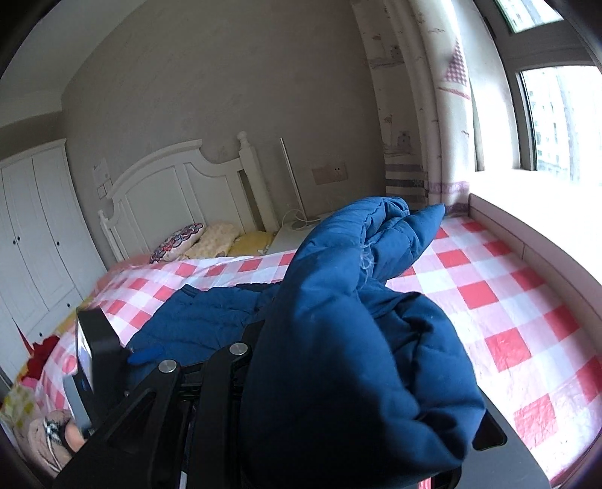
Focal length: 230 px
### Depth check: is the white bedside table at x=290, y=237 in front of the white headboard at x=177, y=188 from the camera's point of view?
yes

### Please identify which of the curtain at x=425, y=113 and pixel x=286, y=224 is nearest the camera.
curtain at x=425, y=113

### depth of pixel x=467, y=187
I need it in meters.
0.46

